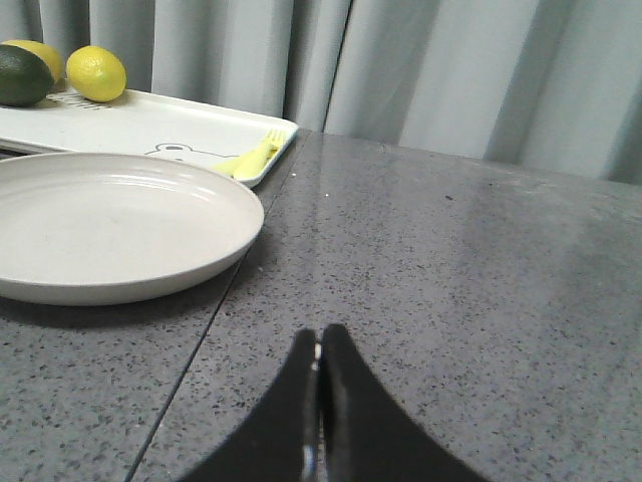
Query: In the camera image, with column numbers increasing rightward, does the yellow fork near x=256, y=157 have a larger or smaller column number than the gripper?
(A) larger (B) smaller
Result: B
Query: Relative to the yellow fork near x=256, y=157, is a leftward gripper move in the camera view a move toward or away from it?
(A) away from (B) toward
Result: B
